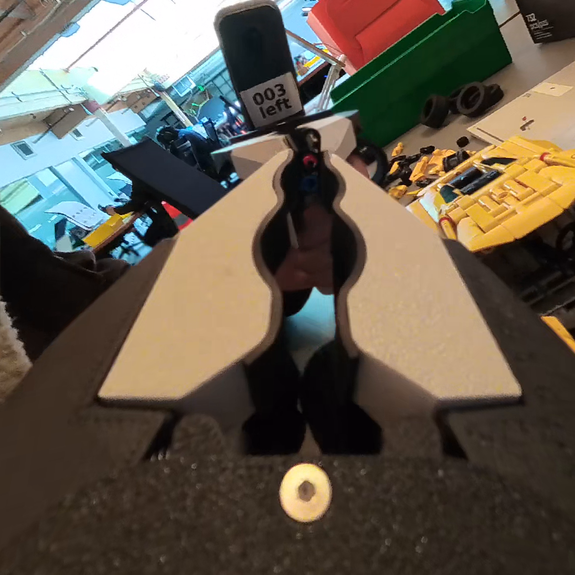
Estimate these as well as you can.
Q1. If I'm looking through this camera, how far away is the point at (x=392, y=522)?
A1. about 5.3 cm

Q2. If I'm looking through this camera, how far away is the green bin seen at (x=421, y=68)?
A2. about 55.1 cm

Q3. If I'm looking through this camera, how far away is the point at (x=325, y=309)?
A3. about 39.8 cm

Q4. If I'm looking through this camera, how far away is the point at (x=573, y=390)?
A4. about 6.6 cm

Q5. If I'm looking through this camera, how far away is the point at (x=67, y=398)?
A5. about 7.1 cm

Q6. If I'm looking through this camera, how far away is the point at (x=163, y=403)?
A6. about 7.0 cm

